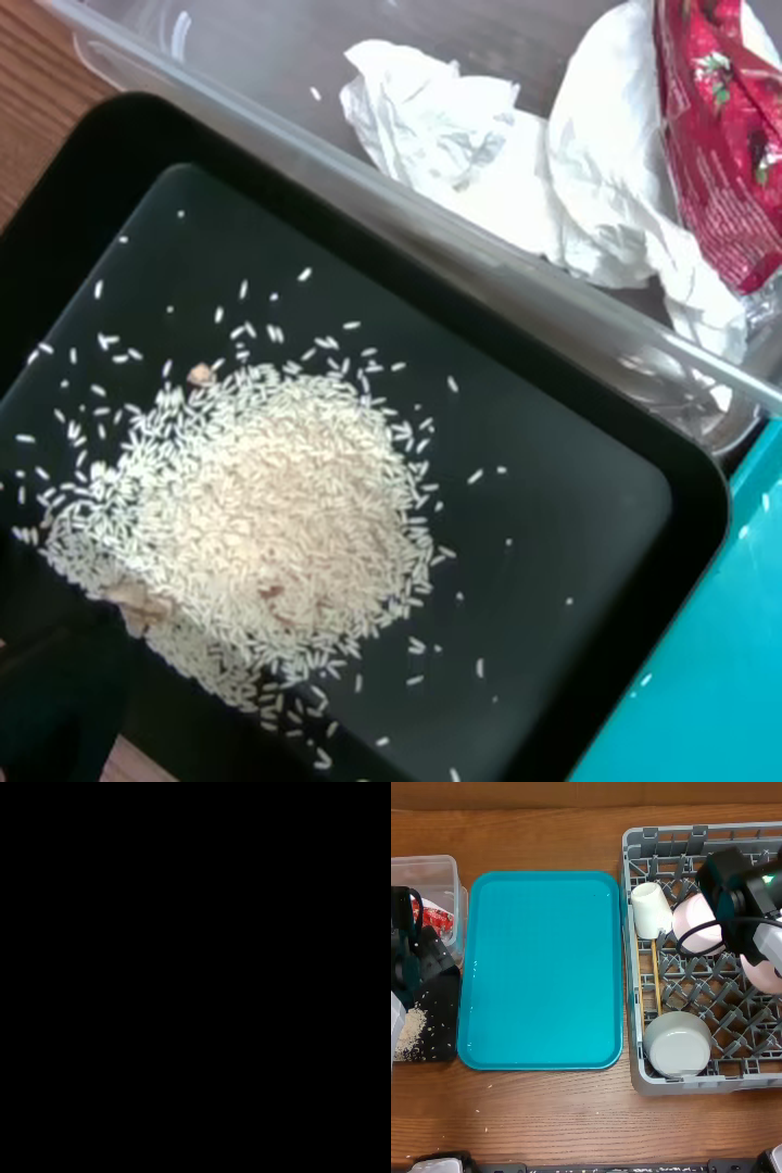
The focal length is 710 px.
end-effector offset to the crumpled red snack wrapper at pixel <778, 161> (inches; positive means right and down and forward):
(+3.6, -1.7, +5.8)
